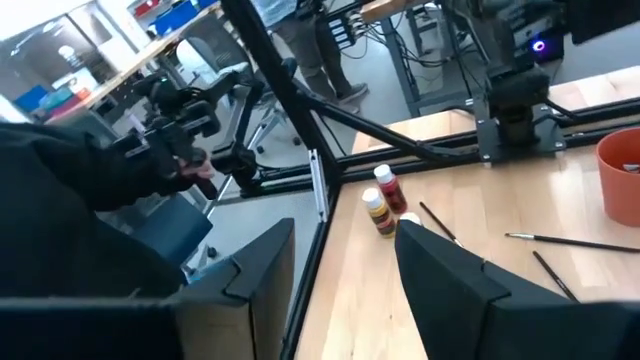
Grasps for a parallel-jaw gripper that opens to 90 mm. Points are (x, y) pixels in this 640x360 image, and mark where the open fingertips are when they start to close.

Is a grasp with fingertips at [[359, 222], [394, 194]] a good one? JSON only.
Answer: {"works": true}

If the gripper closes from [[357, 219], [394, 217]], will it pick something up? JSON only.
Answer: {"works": false, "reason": "slips"}

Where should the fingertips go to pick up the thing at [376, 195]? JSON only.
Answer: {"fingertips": [[362, 214], [390, 200]]}

